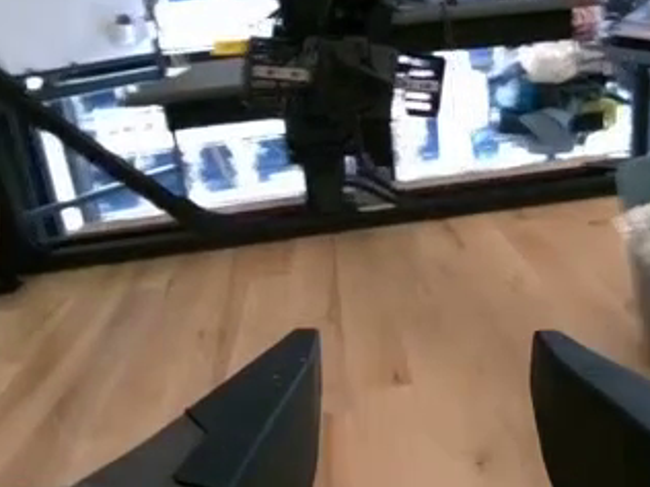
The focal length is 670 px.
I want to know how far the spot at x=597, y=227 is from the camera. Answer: 0.661m
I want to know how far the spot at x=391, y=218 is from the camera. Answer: 0.760m
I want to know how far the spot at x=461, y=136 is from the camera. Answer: 3.215m
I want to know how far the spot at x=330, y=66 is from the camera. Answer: 0.545m
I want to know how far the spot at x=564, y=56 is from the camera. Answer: 2.891m
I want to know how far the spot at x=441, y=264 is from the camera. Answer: 0.629m
